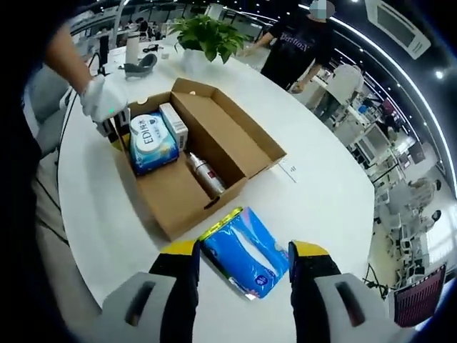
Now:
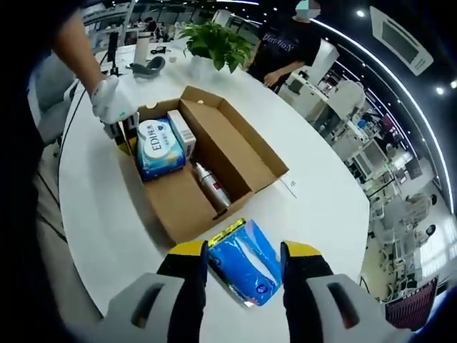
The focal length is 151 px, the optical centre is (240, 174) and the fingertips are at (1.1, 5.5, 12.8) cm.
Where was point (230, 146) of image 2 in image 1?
[223, 133]
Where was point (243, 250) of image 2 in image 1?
[240, 239]
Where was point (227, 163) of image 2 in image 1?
[220, 151]
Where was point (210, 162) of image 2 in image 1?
[203, 151]
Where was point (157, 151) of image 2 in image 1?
[149, 145]
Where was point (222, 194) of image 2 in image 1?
[217, 183]
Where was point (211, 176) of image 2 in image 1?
[205, 165]
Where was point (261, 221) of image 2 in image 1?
[258, 207]
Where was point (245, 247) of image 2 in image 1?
[242, 236]
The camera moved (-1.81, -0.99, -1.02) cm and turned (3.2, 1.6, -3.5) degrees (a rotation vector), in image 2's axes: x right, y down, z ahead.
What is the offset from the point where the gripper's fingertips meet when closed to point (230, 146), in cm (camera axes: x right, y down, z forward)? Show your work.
Same point in image 1: (223, 133)
Lens distortion: small
Corrected for the turn = (223, 133) rotated by (-3.2, -1.6, 3.5) degrees = (221, 141)
Parallax in x = 221 - 230 = -9 px, too small to triangulate
Estimated depth ≈ 33.3 cm
Right of the camera ≈ -2.3 cm
Down from the camera ≈ -6.4 cm
Offset = (right, down, depth) - fingertips = (-2.3, -6.4, 33.3) - (1.1, 5.5, 12.8) = (-3.4, -11.9, 20.5) cm
Would closing now pinch that exact spot? no
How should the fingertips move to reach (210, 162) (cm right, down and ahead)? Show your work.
Same point in image 1: (203, 151)
Lens distortion: small
Corrected for the turn = (203, 151) rotated by (-3.2, -1.6, 3.5) degrees = (200, 157)
Parallax in x = 200 - 210 = -10 px
Pixels from centre = 200 - 240 = -40 px
Depth = (focal length · move right - pixels from centre · move ahead) / parallax = (151 · (-1.81) - (-40) · (-1.02)) / (-10) = (-273.31 - 40.8) / (-10) = -314.11 / (-10) = 31.4 cm
Right of the camera ≈ -6.4 cm
Down from the camera ≈ -2.6 cm
Offset = (right, down, depth) - fingertips = (-6.4, -2.6, 31.4) - (1.1, 5.5, 12.8) = (-7.5, -8.1, 18.6) cm
Would closing now pinch that exact spot? no
